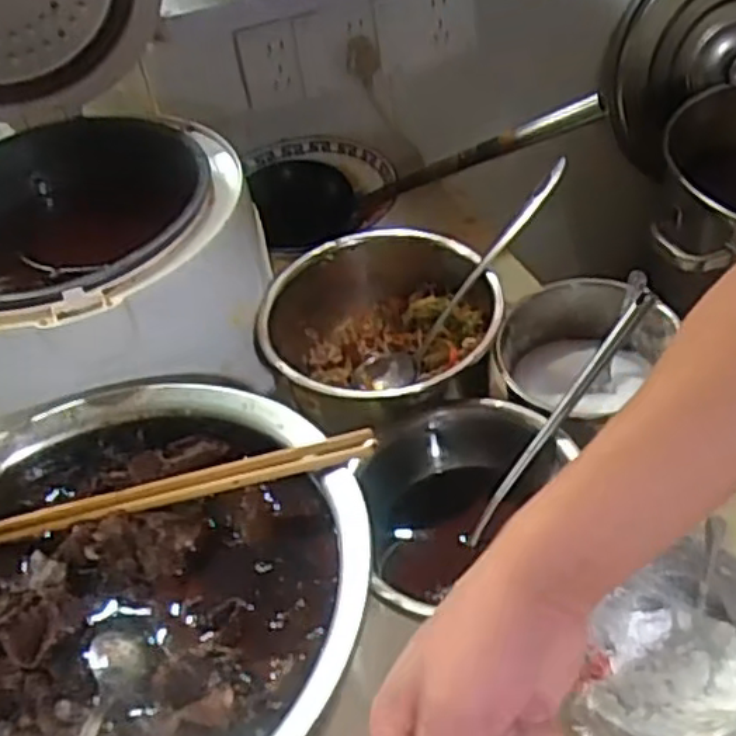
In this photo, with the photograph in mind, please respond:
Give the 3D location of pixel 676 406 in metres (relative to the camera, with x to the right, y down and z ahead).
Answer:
(0.144, 0.017, 0.376)

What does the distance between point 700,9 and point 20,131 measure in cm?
81.7

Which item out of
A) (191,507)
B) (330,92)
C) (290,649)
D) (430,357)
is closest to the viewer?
(290,649)

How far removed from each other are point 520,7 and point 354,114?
221 mm

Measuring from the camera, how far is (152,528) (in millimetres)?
522

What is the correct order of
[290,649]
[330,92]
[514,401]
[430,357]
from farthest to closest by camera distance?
1. [330,92]
2. [430,357]
3. [514,401]
4. [290,649]

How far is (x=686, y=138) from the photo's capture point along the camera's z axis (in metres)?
1.048

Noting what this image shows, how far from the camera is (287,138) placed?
0.897 meters

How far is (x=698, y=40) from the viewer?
1.049m

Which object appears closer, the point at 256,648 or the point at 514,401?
the point at 256,648

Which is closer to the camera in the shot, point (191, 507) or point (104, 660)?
point (104, 660)

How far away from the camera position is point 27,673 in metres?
0.484

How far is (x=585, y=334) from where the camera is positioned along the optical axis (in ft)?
2.403

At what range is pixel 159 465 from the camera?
555 millimetres

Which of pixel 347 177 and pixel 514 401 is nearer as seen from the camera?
pixel 514 401

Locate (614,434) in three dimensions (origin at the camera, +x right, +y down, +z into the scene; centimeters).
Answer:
(11.5, 3.0, 38.0)

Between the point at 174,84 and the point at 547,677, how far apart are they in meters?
0.631

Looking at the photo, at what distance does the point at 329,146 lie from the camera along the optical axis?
0.918 m

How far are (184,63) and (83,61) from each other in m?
0.084

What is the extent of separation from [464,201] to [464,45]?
7.16 inches

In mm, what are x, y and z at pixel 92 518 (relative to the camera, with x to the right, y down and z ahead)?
(-162, 88, 547)

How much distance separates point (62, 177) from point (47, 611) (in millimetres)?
367

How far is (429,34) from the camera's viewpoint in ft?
2.857
